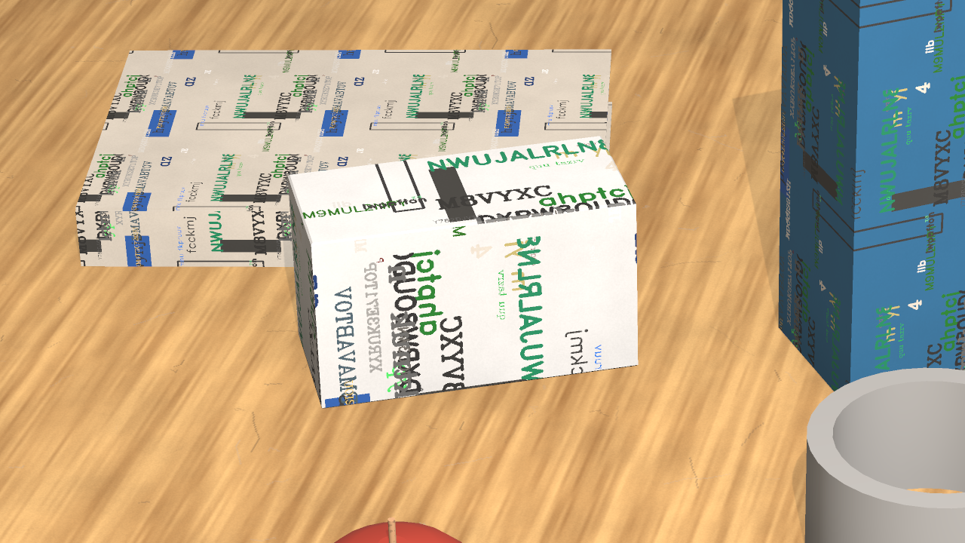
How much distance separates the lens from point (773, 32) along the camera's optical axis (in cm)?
163.1

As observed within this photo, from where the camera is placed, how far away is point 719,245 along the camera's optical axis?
1450 millimetres

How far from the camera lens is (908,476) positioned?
127.8 cm

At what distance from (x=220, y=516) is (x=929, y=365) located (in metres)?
0.288

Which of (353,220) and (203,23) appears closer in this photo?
(353,220)

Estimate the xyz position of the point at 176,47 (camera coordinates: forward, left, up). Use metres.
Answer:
(1.637, 0.149, 0.109)

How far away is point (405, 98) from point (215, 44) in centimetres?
15.7

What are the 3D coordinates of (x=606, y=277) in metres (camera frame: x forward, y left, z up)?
(1.342, -0.050, -0.002)

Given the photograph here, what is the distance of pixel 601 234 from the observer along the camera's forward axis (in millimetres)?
1332

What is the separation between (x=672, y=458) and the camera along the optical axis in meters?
1.306

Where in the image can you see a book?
(302, 111)

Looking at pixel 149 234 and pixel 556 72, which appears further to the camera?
pixel 556 72

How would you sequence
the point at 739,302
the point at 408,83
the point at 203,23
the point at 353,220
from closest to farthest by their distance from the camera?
1. the point at 353,220
2. the point at 739,302
3. the point at 408,83
4. the point at 203,23

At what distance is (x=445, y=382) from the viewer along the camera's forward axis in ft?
4.430

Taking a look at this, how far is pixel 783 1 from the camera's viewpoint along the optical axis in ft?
4.306

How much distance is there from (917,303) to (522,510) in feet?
0.586

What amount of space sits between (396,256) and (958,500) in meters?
0.255

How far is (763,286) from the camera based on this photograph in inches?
55.85
